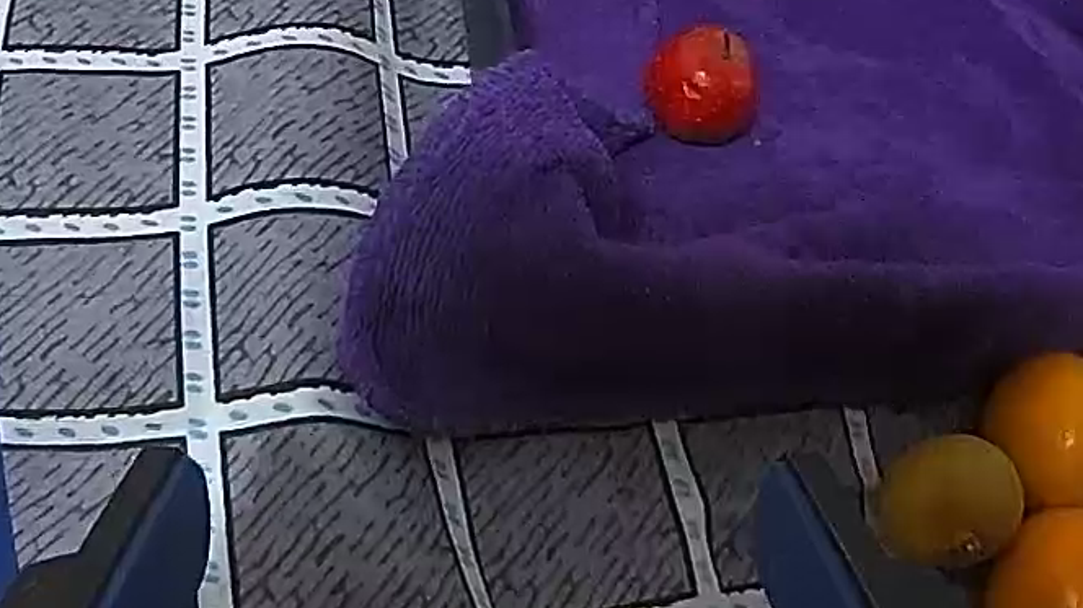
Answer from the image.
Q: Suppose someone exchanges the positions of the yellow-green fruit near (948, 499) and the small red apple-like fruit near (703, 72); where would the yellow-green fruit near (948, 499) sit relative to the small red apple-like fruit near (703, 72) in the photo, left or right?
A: left
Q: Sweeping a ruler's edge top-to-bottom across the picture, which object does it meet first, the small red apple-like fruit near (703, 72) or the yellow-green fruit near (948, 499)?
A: the small red apple-like fruit
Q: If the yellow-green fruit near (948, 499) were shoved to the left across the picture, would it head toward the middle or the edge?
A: the middle
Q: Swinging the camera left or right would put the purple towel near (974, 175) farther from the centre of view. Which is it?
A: left
